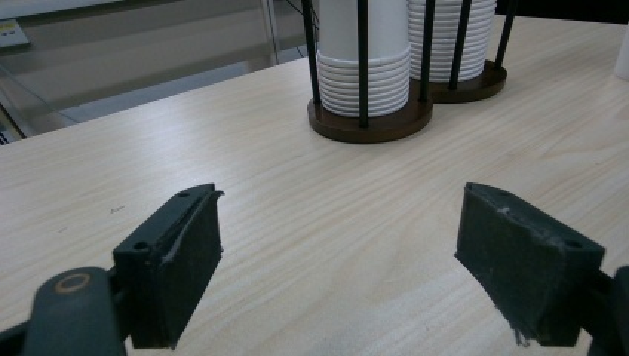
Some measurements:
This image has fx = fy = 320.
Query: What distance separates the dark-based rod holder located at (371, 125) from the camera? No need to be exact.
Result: About 24 cm.
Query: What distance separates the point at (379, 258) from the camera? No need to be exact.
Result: About 15 cm.
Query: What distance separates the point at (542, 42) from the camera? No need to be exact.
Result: About 40 cm.
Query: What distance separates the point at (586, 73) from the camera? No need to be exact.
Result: About 31 cm.
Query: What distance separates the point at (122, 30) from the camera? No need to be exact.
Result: About 116 cm.
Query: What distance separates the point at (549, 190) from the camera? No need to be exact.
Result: About 18 cm.
